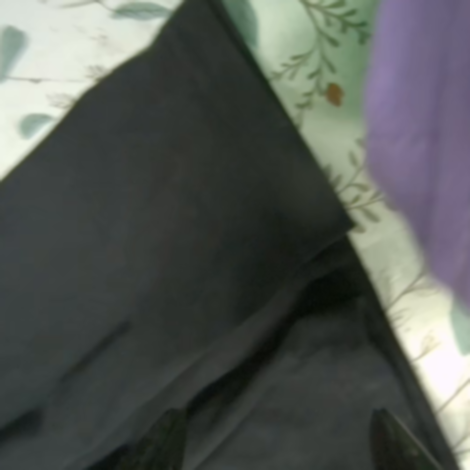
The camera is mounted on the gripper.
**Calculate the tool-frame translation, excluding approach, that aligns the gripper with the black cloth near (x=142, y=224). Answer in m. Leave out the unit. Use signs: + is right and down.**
[-0.069, -0.029]

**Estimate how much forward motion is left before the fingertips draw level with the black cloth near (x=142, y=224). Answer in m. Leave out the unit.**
0.086

